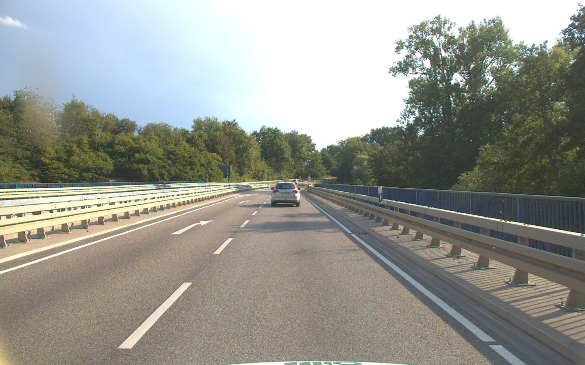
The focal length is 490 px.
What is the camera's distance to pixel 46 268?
8327mm

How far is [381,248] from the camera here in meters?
11.2

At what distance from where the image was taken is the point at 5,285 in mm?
7093

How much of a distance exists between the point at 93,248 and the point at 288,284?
18.2 feet

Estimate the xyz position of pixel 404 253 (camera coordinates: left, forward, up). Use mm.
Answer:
(-2249, 10315, -1485)

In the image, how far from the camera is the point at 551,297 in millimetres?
6049

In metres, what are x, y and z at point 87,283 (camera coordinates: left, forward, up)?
(3.10, 7.27, -1.47)

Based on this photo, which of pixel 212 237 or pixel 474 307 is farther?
pixel 212 237

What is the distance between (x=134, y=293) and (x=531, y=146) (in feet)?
91.5

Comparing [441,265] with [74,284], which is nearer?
[74,284]

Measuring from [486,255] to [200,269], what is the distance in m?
4.84

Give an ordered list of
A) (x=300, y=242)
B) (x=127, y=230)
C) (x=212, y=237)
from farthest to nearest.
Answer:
1. (x=127, y=230)
2. (x=212, y=237)
3. (x=300, y=242)

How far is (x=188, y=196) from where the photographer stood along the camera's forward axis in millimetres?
30917

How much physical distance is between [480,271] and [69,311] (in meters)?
5.97

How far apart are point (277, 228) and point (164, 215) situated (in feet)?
19.9

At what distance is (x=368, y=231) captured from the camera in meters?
14.7

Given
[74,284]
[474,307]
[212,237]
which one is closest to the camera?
[474,307]

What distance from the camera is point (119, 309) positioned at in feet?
19.2

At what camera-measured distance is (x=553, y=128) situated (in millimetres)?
25812

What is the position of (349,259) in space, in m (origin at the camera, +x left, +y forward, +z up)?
(-1.01, 9.51, -1.48)

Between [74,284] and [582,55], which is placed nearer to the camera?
[74,284]

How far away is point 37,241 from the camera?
11181mm

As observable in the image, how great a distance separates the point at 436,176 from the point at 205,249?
7329 cm
